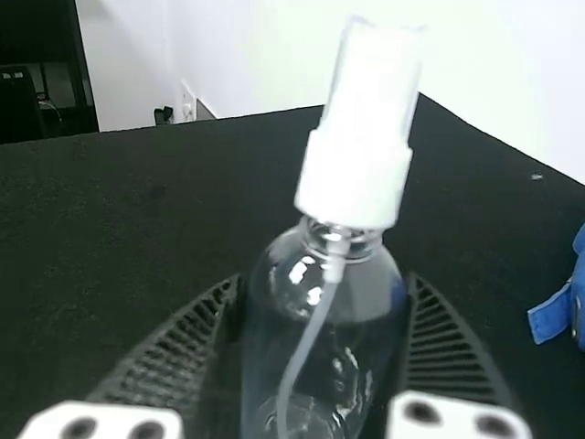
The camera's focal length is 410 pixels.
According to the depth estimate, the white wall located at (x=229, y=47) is 91.1 cm from the camera.
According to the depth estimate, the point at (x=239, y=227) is 26.2 cm from the camera.
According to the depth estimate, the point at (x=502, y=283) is 23.9 cm from the camera.
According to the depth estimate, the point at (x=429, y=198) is 30.3 cm from the camera.
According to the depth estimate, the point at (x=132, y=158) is 31.2 cm from the camera.
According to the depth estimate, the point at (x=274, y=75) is 76.9 cm from the camera.
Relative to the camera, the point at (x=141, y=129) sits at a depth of 35.2 cm.
